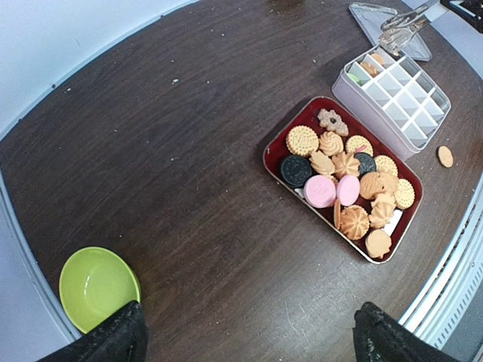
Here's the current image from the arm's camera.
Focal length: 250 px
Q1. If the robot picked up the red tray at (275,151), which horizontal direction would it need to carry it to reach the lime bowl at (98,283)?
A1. left

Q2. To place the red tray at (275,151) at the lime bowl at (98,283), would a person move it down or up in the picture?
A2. down

